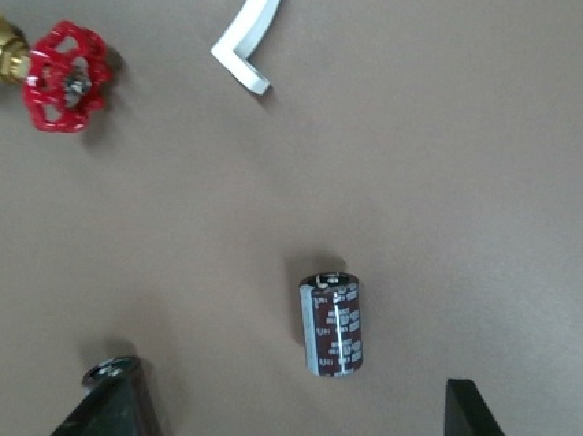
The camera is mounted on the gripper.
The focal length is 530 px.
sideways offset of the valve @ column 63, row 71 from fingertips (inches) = left by 4.0
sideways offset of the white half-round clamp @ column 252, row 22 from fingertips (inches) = left by 0.8
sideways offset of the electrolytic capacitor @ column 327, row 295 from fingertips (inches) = right by 0.5
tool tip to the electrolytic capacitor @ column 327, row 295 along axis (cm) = 9.5
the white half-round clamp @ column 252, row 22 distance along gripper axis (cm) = 9.0
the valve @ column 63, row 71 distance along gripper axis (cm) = 7.3
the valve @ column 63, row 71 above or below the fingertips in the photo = above
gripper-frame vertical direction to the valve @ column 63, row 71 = up
